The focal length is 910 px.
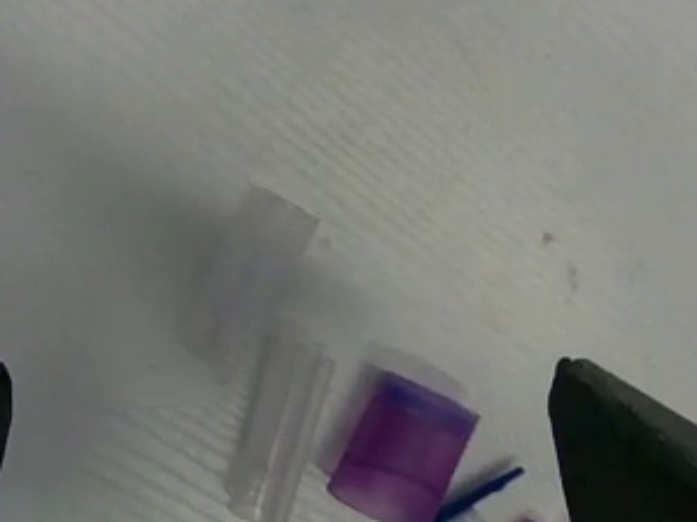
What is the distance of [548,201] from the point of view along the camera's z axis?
22.0cm

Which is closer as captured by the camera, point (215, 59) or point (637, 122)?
point (215, 59)

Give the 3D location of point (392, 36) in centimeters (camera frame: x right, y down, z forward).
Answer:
(1.0, -5.1, 20.6)

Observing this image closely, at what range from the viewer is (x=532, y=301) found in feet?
0.730

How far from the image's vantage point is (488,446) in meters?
0.225

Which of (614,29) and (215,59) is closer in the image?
(215,59)

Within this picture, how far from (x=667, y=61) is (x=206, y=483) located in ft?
0.493

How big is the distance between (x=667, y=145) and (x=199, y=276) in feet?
0.392

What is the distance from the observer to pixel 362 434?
21.1 centimetres

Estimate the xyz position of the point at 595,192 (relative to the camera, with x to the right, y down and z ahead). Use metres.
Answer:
(0.061, -0.017, 0.223)

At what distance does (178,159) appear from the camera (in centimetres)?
19.9

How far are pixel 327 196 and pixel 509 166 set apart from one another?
45 millimetres

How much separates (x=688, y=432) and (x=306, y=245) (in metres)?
0.111

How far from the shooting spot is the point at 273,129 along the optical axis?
0.202 m

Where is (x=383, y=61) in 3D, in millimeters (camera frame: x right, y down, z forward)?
(8, -46, 206)

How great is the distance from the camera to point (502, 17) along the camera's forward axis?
8.32 inches

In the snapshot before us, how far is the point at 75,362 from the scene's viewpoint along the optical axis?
0.654 feet

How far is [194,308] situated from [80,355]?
0.027 metres

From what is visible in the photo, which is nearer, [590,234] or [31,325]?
[31,325]

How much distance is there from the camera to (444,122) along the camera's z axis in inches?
8.32

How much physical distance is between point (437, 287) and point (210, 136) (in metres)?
0.064
